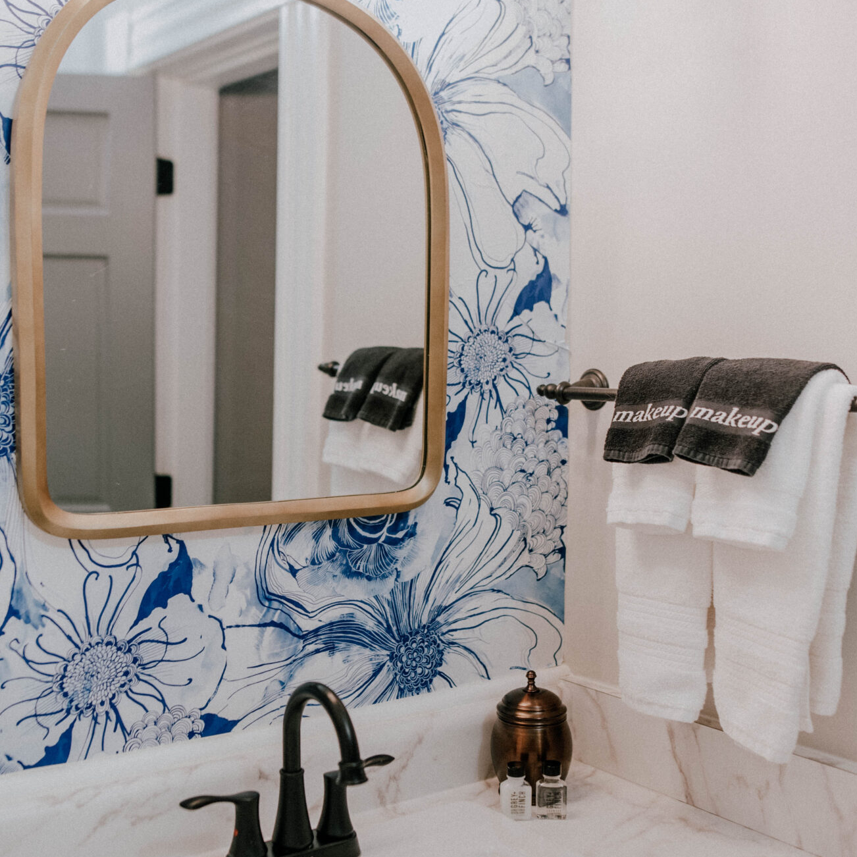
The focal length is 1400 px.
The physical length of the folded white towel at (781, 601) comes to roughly 0.4 m.
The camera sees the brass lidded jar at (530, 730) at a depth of 1.5 m.
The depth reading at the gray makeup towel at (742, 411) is 1.3 m.
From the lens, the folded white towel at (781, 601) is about 1.3 m away.
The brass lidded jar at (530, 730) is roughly 0.1 m across.
